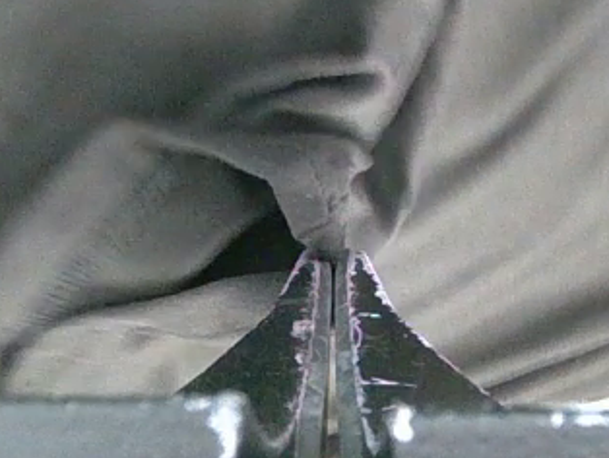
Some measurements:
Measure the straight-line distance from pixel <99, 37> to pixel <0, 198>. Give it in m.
About 0.045 metres apart.
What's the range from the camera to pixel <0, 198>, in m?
Roughly 0.171 metres from the viewpoint.
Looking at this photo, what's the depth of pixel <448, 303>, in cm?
Somewhere near 24.6 centimetres.
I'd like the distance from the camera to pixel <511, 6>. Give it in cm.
Approximately 17.0 centimetres.
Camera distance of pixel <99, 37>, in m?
Pixel <99, 37> sits about 0.152 metres away.
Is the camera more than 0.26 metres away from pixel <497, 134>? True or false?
false
